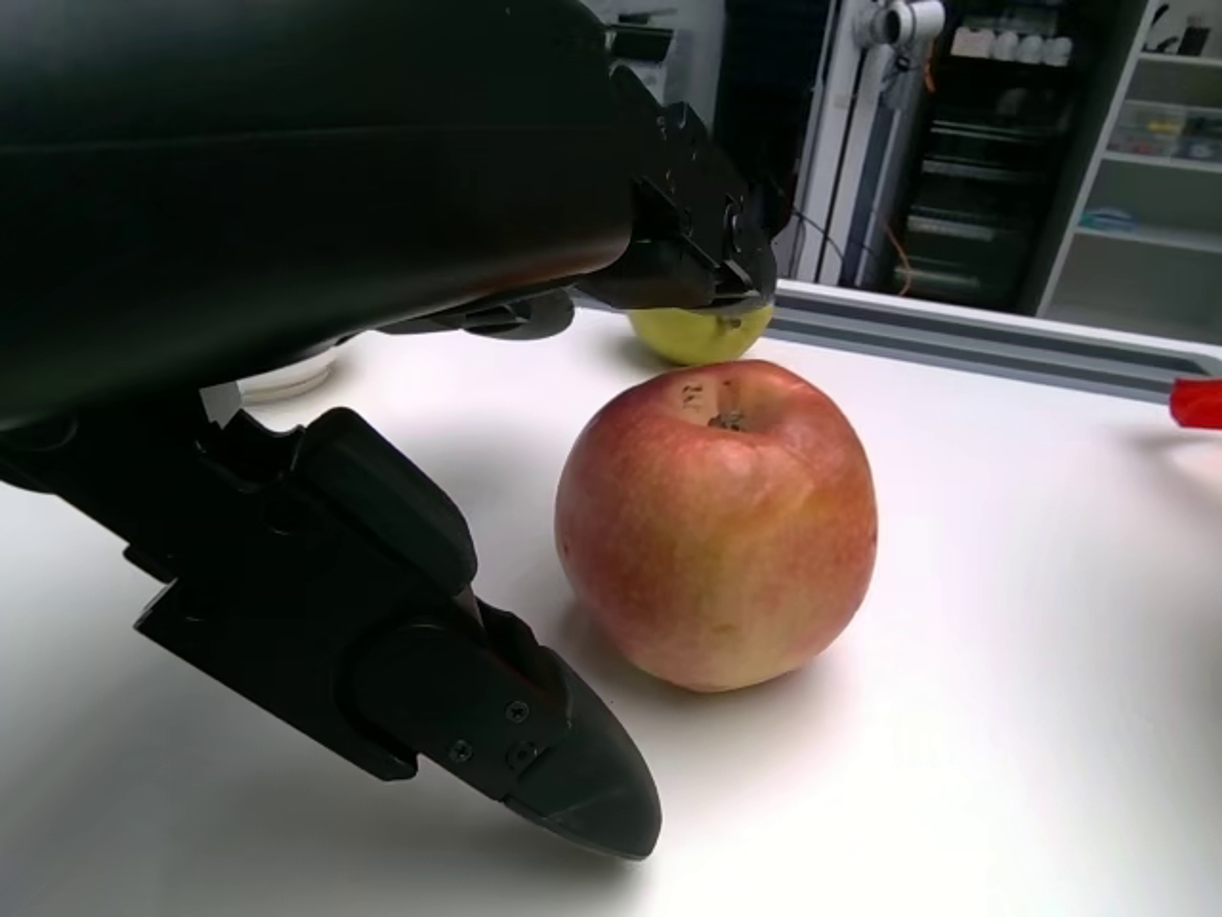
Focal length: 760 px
Could you tell me whether the red apple would fit into a gap 12 centimeters wide? Return a boolean.
Answer: True
How far away does the red apple sit from the point where this was shot? A rough figure will do.
Answer: Around 13 centimeters.
